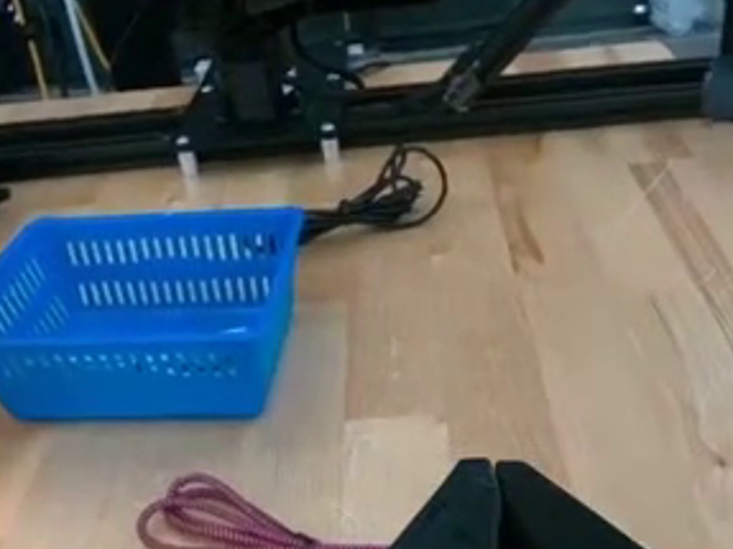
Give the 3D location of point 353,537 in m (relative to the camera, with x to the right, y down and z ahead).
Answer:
(-0.005, 0.105, 0.321)

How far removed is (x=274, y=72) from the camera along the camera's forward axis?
62.0cm

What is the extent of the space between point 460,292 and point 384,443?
0.125m

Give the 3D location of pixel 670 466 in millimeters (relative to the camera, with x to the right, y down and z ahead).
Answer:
(127, 80, 336)

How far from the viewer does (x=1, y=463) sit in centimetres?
37.9

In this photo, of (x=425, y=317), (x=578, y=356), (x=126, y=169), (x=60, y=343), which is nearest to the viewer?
(x=60, y=343)

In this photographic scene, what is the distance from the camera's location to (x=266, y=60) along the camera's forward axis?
61.0 centimetres

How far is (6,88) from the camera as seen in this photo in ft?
7.739

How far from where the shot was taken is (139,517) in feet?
1.102

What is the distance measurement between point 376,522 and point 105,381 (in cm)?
14.2

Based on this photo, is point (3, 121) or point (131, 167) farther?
point (3, 121)

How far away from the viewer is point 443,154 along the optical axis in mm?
618

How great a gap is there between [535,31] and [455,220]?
0.537 ft

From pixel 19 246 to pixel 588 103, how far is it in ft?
1.367

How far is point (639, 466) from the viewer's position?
337 mm

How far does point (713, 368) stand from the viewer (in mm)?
385

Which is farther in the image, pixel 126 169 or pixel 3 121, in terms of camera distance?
pixel 3 121

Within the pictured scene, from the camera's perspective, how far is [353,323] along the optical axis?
1.470ft

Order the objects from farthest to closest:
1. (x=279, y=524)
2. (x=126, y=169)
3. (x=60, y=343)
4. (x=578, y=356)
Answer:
1. (x=126, y=169)
2. (x=578, y=356)
3. (x=60, y=343)
4. (x=279, y=524)

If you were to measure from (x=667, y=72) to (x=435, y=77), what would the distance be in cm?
18.5

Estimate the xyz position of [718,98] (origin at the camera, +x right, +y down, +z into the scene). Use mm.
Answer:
(126, -63, 298)

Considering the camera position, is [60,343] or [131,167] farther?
[131,167]

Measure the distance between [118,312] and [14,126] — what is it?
0.307 m
